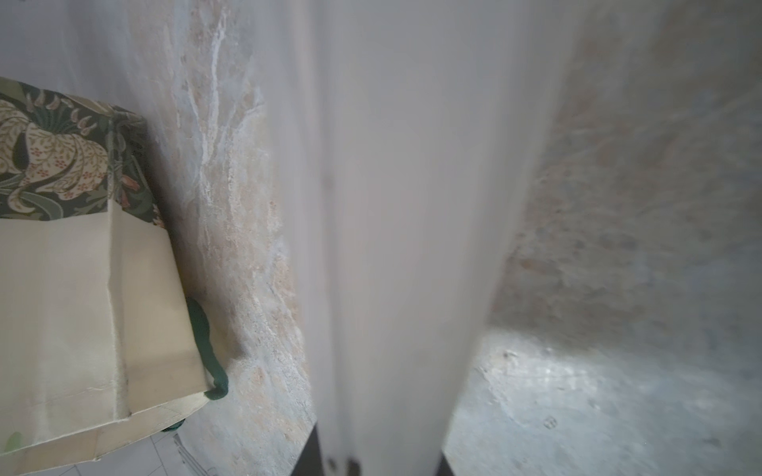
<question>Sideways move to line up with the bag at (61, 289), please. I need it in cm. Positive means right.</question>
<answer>-22.0</answer>
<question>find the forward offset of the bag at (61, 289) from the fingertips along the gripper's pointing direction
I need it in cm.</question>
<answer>9.2</answer>
